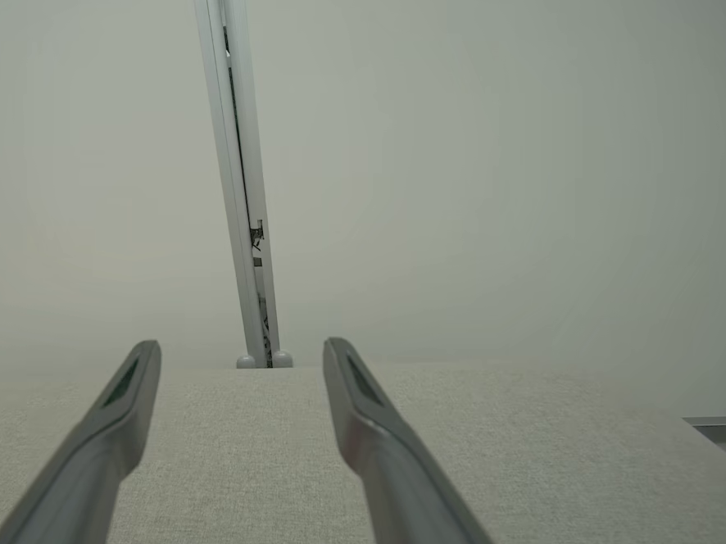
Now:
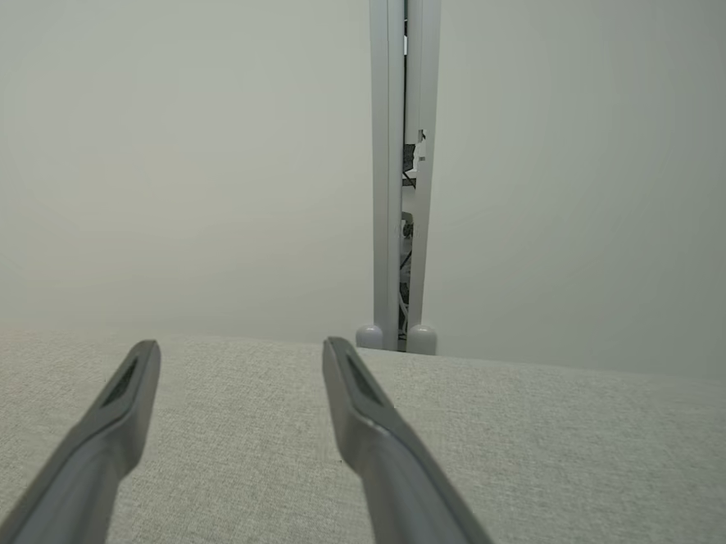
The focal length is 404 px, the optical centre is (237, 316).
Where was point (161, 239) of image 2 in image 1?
[72, 301]
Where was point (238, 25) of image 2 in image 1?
[125, 147]
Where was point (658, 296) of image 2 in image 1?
[417, 315]
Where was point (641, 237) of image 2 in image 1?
[399, 279]
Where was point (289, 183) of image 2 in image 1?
[173, 254]
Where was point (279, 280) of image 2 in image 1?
[174, 326]
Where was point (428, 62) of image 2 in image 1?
[257, 176]
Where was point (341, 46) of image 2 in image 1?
[199, 164]
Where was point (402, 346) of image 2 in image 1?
[270, 367]
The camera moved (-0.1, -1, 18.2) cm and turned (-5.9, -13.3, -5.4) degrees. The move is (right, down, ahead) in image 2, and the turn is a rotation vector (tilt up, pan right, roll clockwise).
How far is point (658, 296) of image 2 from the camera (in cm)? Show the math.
In image 1: (417, 315)
Lens distortion: too large to triangulate
Depth ≈ 44.5 cm
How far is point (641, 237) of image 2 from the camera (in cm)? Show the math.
In image 1: (399, 279)
Lens distortion: too large to triangulate
Depth ≈ 42.9 cm
